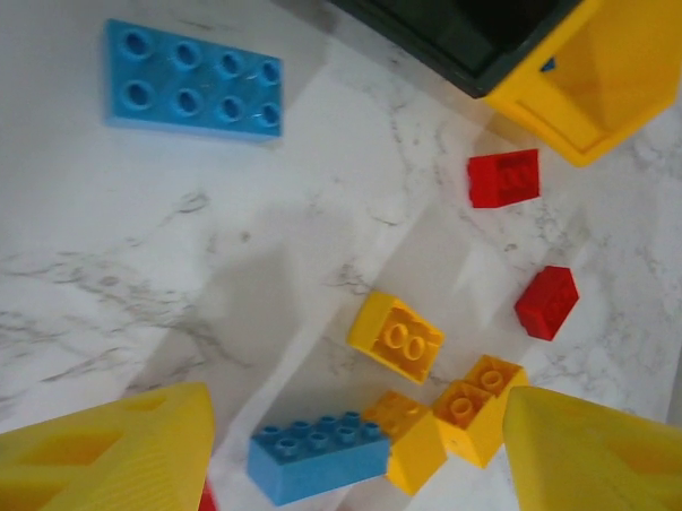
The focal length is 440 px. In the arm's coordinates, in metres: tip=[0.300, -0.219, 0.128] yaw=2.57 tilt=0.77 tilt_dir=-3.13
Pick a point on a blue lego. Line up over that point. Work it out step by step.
Blue lego: pixel (320, 457)
Going straight down, the gripper lands at: (185, 311)
Error right in the picture: about 0.046 m
Error up in the picture: about -0.067 m
Picture right, in the arm's axes = (cos(yaw), sin(yaw)) = (cos(2.57), sin(2.57)) = (-0.841, 0.541)
Picture up, in the arm's axes = (-sin(yaw), cos(yaw)) = (-0.541, -0.841)
Move = error right * picture right + error up * picture up = 0.046 * (-0.841, 0.541) + (-0.067) * (-0.541, -0.841) = (-0.002, 0.081) m
Target = tip + move = (0.300, -0.219) + (-0.002, 0.081) = (0.298, -0.138) m
Length of the move = sqrt((-0.002)^2 + 0.081^2) = 0.081 m
Lined up to begin with (within 0.02 m)? 0.081 >= 0.02, so no
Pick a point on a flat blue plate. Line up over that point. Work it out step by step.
Flat blue plate: pixel (193, 80)
Going straight down, the gripper lands at: (185, 311)
Error right in the picture: about -0.001 m
Error up in the picture: about 0.089 m
Picture right, in the arm's axes = (cos(yaw), sin(yaw)) = (cos(2.57), sin(2.57)) = (-0.841, 0.541)
Picture up, in the arm's axes = (-sin(yaw), cos(yaw)) = (-0.541, -0.841)
Move = error right * picture right + error up * picture up = -0.001 * (-0.841, 0.541) + 0.089 * (-0.541, -0.841) = (-0.047, -0.075) m
Target = tip + move = (0.300, -0.219) + (-0.047, -0.075) = (0.253, -0.294) m
Length of the move = sqrt((-0.047)^2 + (-0.075)^2) = 0.089 m
Lined up to begin with (within 0.02 m)? 0.089 >= 0.02, so no
